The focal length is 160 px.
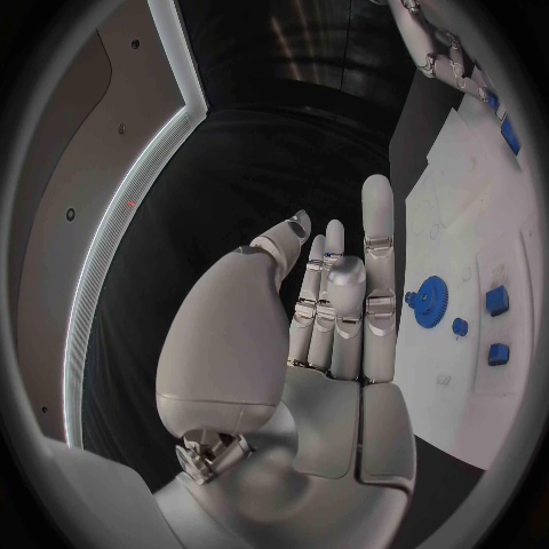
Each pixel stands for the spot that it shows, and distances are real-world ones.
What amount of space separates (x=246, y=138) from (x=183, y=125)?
835 millimetres

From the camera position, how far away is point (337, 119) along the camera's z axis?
30.64 inches

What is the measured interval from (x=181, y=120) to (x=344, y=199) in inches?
62.21

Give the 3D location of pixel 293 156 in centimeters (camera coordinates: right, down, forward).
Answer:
(9.2, -52.3, 75.8)

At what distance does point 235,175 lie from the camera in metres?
0.79

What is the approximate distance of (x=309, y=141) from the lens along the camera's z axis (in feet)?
2.56

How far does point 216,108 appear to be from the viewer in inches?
44.15

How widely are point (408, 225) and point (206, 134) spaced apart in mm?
1508

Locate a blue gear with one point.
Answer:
(429,302)

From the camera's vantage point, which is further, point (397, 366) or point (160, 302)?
point (160, 302)

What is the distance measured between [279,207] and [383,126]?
0.82 m

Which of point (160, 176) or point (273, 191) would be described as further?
point (160, 176)

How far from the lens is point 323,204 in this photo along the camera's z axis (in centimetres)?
63.7

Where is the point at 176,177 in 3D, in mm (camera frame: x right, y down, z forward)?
(-753, -584, 938)

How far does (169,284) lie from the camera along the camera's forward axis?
2.151ft

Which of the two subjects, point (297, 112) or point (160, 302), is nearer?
point (160, 302)

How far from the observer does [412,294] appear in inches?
7.58

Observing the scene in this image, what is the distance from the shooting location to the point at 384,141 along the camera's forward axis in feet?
2.25
